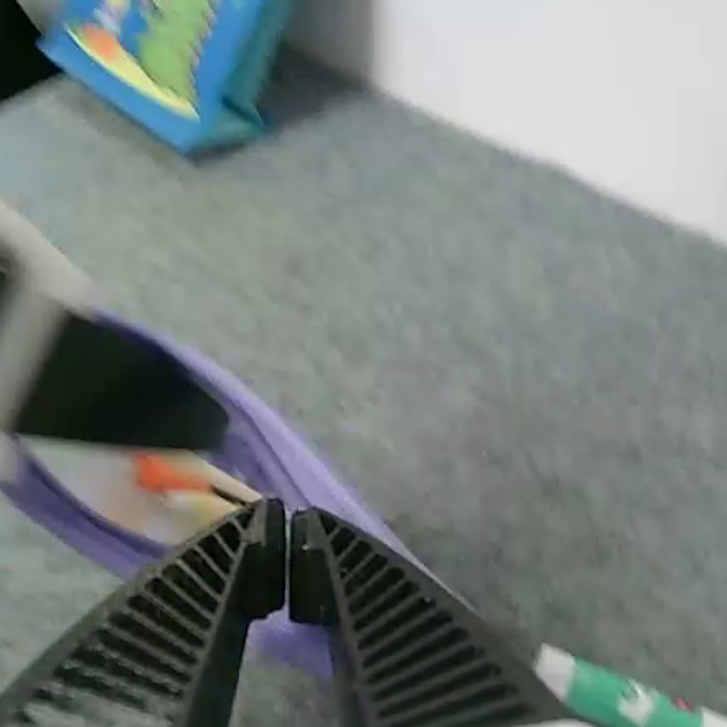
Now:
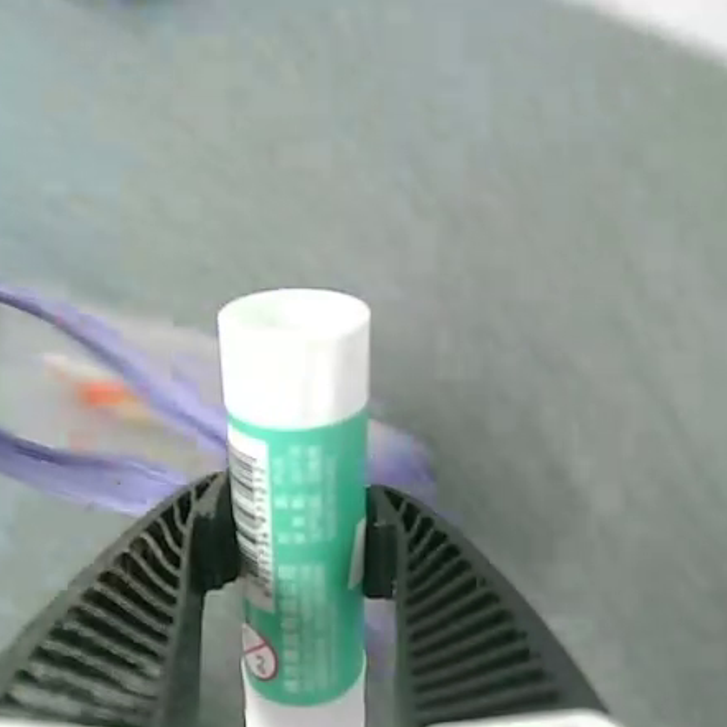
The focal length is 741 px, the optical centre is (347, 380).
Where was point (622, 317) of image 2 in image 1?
[662, 475]
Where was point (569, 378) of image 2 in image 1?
[602, 533]
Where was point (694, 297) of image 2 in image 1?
out of view
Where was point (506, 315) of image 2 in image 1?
[537, 457]
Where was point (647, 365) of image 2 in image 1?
[688, 530]
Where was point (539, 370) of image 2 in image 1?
[570, 520]
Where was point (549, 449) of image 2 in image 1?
[577, 610]
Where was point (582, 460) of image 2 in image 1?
[614, 628]
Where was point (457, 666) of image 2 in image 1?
on the gripper
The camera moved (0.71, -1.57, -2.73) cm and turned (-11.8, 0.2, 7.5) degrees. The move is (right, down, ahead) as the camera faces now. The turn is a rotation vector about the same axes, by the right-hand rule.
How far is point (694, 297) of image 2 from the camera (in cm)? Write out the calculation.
Match in image 1: out of view, so can't triangulate
Depth by eye: about 38.5 cm
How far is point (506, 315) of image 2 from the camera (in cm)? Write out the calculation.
Match in image 1: (537, 457)
Lens distortion: small
Corrected for the turn = (537, 457) rotated by (11.8, -0.2, -7.5) degrees = (533, 279)
Parallax in y = 279 - 315 = -36 px
Pixels from centre = 279 - 380 = -101 px
Depth = (focal length * move down - pixels from centre * move ahead) / parallax = (741 * (-1.57) - (-101) * (-2.73)) / (-36) = (-1163.37 - 275.73) / (-36) = -1439.1 / (-36) = 40.0 cm
